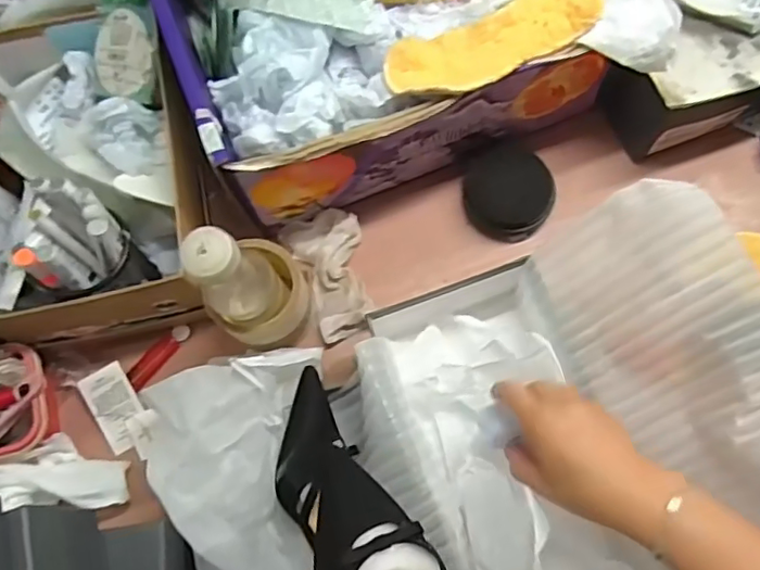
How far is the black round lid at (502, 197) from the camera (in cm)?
64.9
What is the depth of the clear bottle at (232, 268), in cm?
51.8
